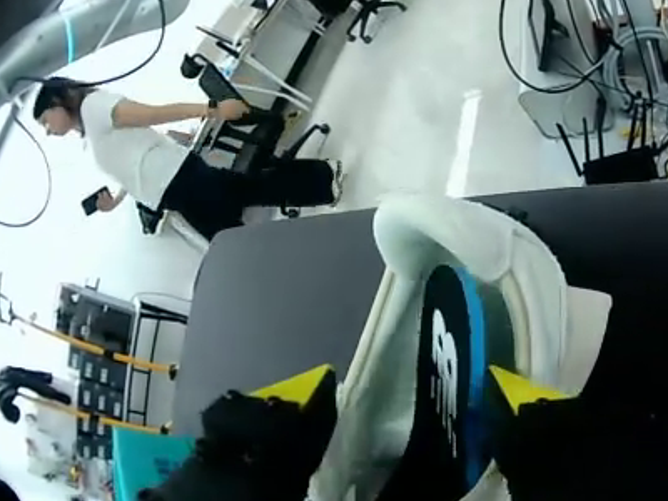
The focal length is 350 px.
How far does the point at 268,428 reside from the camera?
8.2 cm

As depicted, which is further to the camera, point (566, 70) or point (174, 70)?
point (174, 70)

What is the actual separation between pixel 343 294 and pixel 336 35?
3.528m

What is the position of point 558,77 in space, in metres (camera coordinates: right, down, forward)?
(0.517, -0.423, 0.642)

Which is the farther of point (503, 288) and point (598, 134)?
point (598, 134)

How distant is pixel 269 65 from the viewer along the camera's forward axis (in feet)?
10.334

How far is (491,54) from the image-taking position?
4.354ft

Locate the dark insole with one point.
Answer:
(446, 373)

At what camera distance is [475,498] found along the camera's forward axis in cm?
8.9

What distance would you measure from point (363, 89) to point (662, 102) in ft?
6.171

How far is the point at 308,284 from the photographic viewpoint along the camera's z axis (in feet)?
1.228

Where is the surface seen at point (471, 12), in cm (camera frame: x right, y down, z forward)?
(71.7, -137.5, 156.5)

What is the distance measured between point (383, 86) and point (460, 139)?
0.887m

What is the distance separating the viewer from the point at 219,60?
269.1 cm

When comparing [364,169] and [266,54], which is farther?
[266,54]

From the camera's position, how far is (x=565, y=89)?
2.011 ft

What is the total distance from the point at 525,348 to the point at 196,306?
729mm

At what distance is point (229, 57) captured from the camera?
2.577 metres
